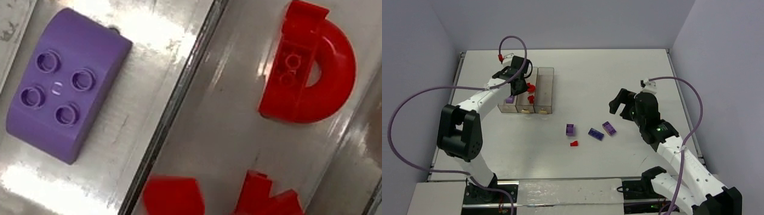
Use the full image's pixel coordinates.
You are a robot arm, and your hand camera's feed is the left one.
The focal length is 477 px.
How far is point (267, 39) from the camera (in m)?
0.212
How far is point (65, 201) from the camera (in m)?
0.227
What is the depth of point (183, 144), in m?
0.221
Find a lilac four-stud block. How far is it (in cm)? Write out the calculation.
Position in the image: (68, 84)
Edges: (34, 146), (96, 22)
Size in pixels = √((96 - 34)² + (146 - 22)²) = 139 px
Actual size ≈ 5.9 cm
Distance = focal length · actual size / size in pixels = 477 · 5.9 / 139 = 20.2 cm
